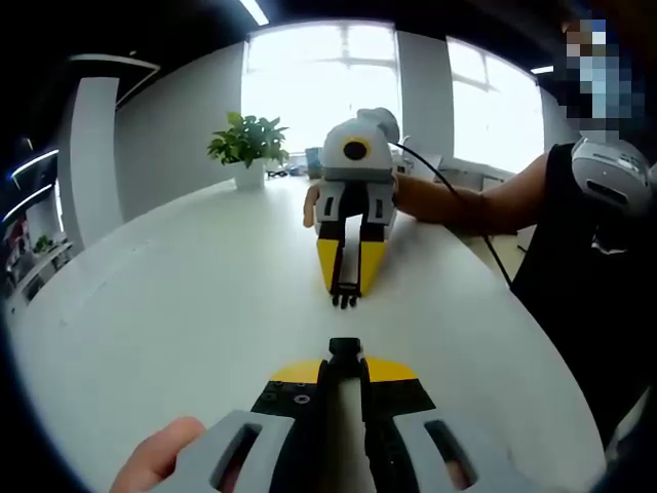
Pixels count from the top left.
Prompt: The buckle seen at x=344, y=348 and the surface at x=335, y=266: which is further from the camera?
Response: the surface at x=335, y=266

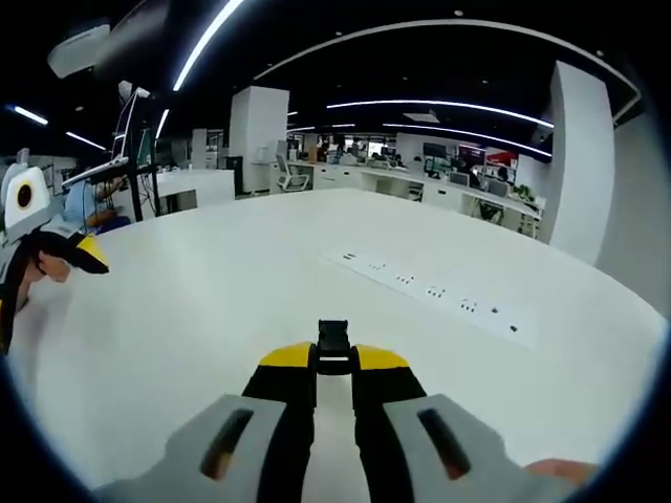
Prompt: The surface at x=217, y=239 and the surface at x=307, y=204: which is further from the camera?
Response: the surface at x=307, y=204

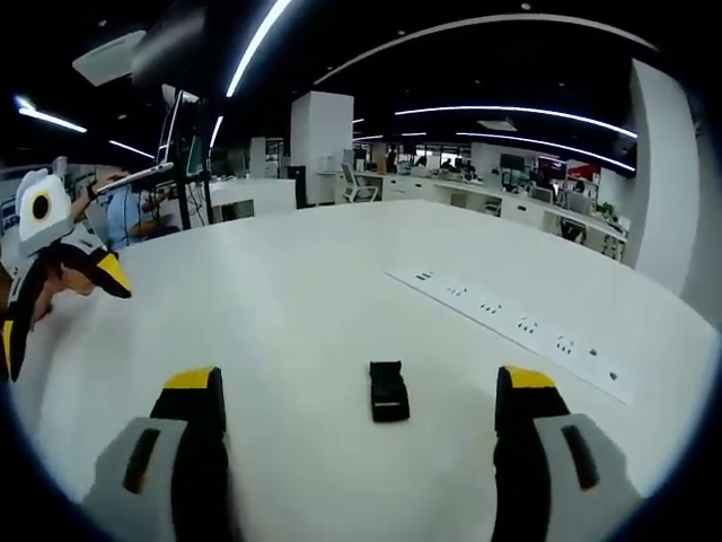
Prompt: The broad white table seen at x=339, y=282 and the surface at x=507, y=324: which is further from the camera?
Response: the broad white table seen at x=339, y=282

